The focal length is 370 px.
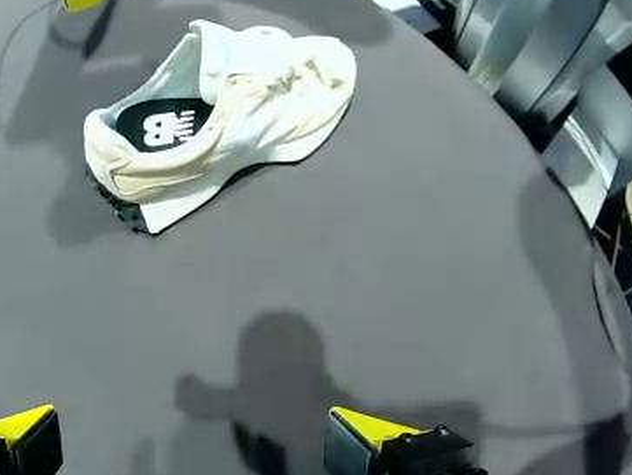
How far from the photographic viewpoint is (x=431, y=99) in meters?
0.43

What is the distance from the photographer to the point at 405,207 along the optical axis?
362 millimetres

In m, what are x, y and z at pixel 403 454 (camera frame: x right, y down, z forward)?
(0.023, 0.046, 0.071)

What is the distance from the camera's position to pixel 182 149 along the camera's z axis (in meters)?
0.25

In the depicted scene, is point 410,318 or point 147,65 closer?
point 410,318

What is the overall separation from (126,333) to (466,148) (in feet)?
1.35

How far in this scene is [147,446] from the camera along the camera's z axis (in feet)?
0.80

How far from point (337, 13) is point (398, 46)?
9.7 centimetres

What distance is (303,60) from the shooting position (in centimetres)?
30.9

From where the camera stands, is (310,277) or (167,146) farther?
(310,277)

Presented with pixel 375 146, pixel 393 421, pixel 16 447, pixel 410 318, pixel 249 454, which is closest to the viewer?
pixel 16 447

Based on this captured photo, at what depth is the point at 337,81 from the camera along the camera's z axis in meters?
0.34

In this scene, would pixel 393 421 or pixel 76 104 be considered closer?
pixel 393 421

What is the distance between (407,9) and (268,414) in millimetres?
1017

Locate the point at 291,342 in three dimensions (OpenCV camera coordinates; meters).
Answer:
(-0.019, 0.086, 0.298)

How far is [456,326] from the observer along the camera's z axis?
329 millimetres

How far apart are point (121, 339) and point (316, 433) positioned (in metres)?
0.18

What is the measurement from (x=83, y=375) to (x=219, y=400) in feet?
0.40

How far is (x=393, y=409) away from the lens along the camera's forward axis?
0.963 ft

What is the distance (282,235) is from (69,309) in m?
0.21

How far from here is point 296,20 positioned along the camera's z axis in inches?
17.55

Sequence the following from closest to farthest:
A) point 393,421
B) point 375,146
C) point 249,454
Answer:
point 249,454, point 393,421, point 375,146

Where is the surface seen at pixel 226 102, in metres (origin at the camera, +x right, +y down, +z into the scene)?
(-0.060, -0.099, 0.253)
